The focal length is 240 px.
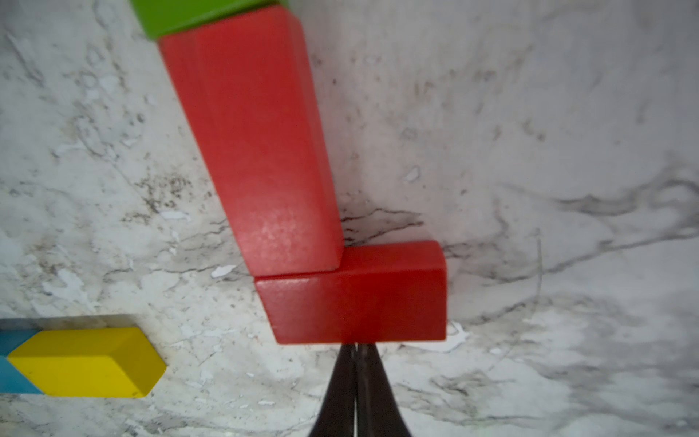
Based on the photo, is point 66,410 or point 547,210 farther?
point 66,410

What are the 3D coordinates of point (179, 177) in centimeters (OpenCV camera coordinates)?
(-5.7, -1.2, 8.2)

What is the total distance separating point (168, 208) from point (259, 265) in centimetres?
4.3

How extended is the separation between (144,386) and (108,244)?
69mm

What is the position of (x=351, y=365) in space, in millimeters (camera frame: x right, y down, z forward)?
(0, 45, 80)

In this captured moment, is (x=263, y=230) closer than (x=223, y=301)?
Yes

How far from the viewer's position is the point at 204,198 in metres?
0.08

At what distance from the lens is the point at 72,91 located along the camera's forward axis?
2.87 inches

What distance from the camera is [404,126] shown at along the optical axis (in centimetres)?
6.7

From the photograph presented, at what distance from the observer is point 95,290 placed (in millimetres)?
110

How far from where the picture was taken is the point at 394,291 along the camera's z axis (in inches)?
2.88

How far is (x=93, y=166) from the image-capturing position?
0.272 ft

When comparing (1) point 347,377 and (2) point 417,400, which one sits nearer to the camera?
(1) point 347,377

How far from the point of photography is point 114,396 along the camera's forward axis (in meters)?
0.12

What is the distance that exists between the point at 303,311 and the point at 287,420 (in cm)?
10.5

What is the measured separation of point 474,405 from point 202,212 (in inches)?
5.75

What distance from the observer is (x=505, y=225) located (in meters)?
0.08

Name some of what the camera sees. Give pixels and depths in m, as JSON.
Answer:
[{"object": "crosswise red block", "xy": [359, 292], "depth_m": 0.074}]
